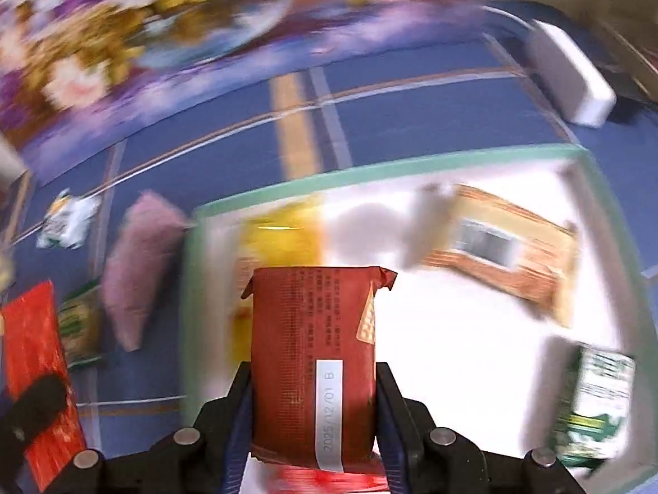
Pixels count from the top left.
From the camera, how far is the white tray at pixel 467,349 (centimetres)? Approximately 18.8 centimetres.
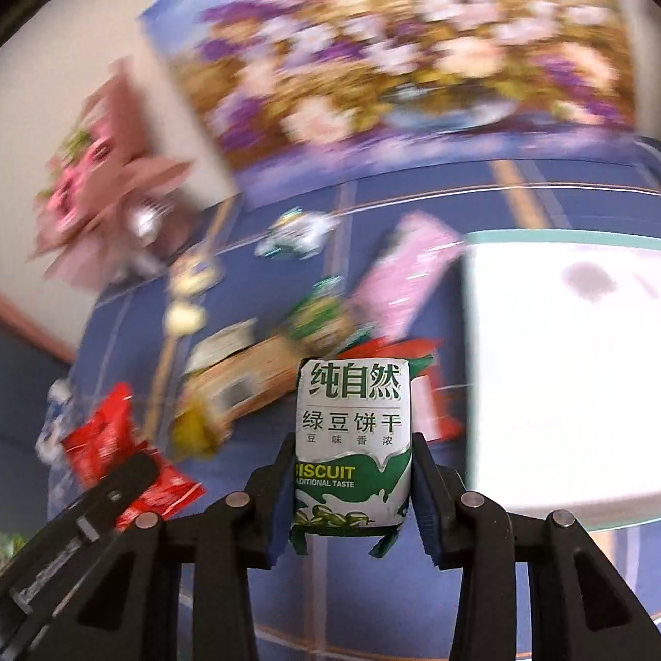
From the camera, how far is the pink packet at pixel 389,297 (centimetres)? Approximately 24.3 centimetres.
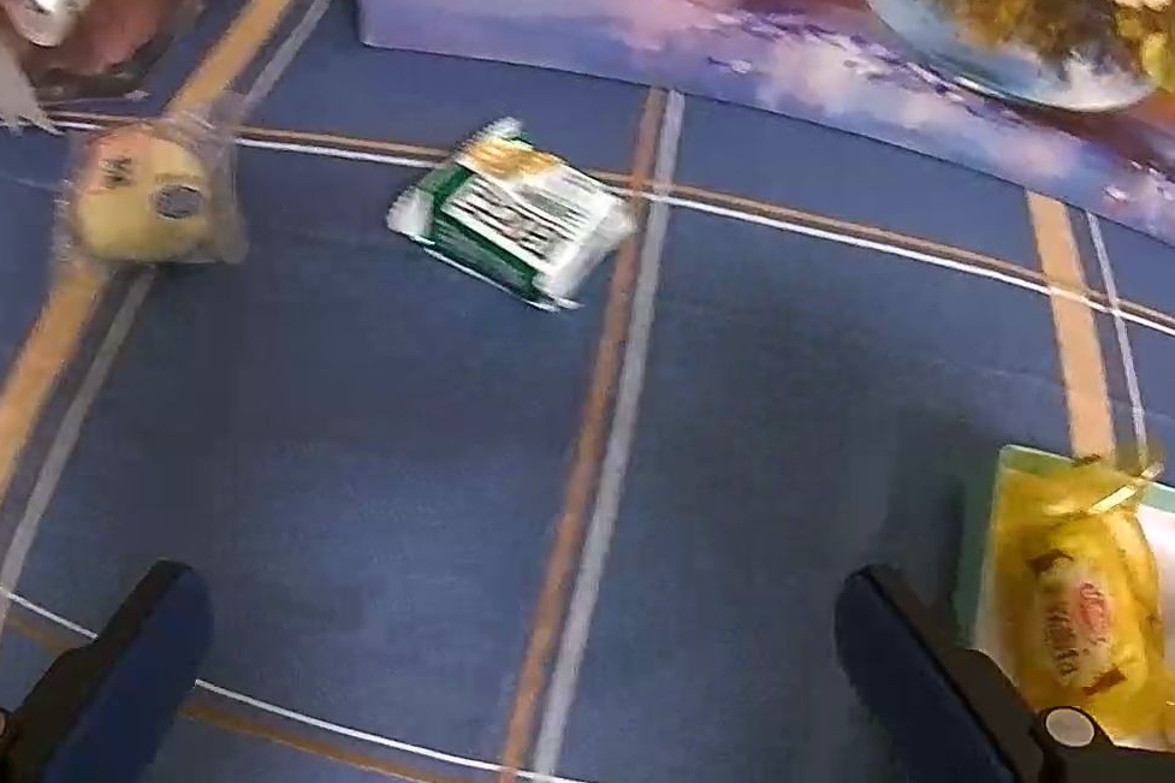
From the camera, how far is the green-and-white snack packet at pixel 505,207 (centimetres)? Approximately 26.3 centimetres.
